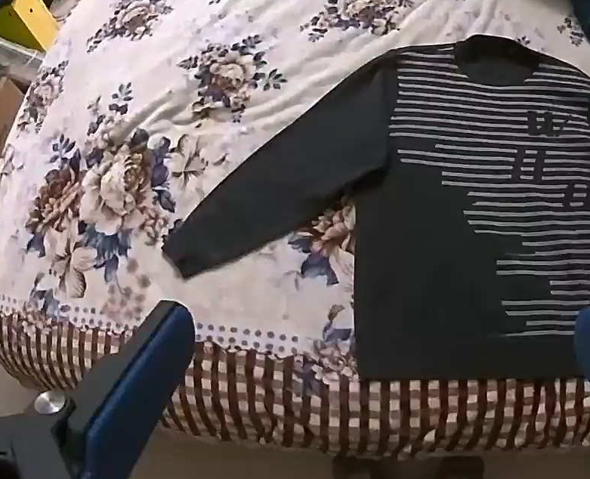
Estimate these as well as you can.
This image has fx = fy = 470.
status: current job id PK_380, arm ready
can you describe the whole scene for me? a dark grey sweater with light horizontal stripes and dark lettering lies flat on a bed, one sleeve stretched out to the left. the cover under it is whitish with brown and blue flowers and a brown checked border. a black and blue gripper finger reaches in from the lower left, and there's something yellow in the top left corner.
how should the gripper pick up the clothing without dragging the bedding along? pinch just the garment's fabric near an edge and lift it slowly, checking that the bed cover isn't caught too.
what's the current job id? the current job id is PK_380.
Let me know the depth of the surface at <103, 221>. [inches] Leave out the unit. 31.8
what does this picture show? a dark long-sleeved sweater with pale stripes is laid out on a floral bed cover, with gripper fingers at the edges.
